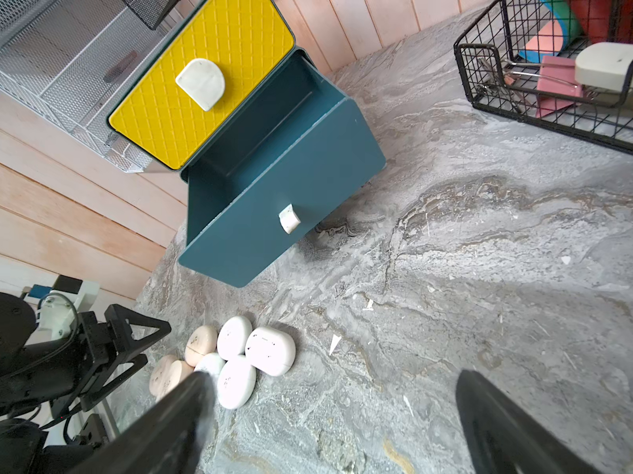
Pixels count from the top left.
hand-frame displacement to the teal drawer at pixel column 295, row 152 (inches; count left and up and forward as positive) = 1, 2, 5
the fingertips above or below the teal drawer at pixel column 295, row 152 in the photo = below
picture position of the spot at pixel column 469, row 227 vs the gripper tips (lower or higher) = higher
